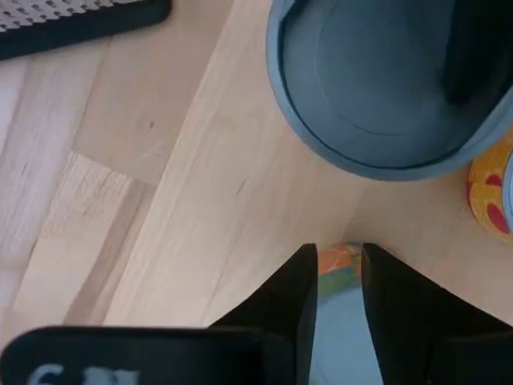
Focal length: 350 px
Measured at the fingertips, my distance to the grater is 176 mm.
